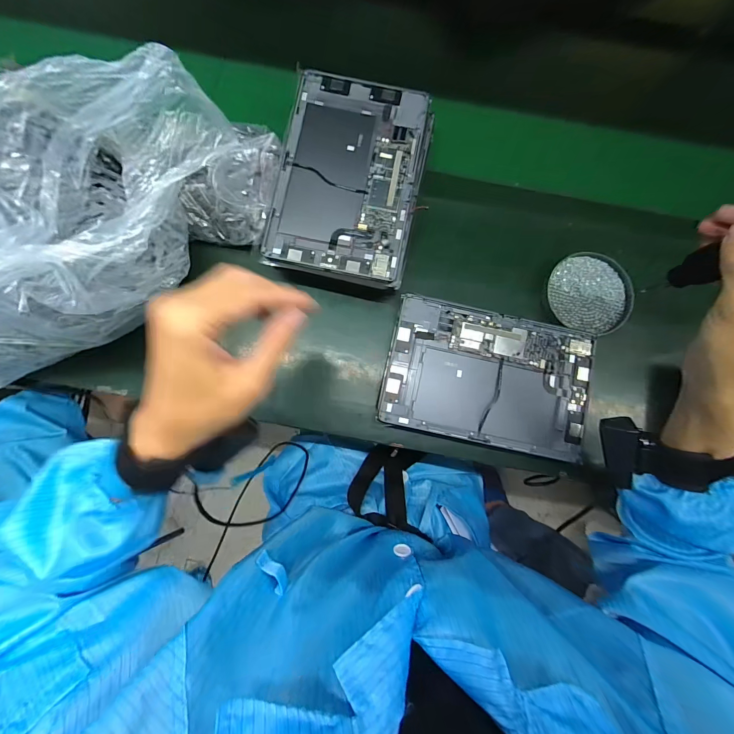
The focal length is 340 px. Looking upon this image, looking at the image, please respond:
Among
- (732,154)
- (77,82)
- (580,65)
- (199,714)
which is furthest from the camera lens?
(580,65)

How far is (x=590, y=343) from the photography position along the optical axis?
447mm

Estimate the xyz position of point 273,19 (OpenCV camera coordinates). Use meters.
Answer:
(-0.209, -0.780, 0.754)

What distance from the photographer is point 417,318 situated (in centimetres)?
44.6

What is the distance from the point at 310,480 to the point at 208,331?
43.8 centimetres

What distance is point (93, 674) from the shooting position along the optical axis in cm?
19.1

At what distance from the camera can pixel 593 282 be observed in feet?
1.630

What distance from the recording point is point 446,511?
0.528 meters

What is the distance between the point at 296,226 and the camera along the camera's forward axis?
43.2cm

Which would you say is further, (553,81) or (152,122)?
(553,81)

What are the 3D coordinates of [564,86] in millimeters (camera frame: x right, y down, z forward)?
(304, -432, 516)

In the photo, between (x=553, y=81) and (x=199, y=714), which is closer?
(x=199, y=714)

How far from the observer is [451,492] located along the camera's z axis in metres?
0.556

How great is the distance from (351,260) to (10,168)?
327 millimetres

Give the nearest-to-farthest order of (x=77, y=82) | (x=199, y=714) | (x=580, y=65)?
(x=199, y=714)
(x=77, y=82)
(x=580, y=65)

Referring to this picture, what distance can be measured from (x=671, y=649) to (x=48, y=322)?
59.6 centimetres

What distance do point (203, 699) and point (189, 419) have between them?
15.3 centimetres

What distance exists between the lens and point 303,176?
43.7 cm

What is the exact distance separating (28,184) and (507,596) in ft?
1.828

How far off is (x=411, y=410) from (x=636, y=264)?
0.411m

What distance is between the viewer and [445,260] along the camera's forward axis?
1.744 feet

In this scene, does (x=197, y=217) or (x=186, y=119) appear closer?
(x=186, y=119)

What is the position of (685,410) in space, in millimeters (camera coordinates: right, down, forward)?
(304, 42, 321)
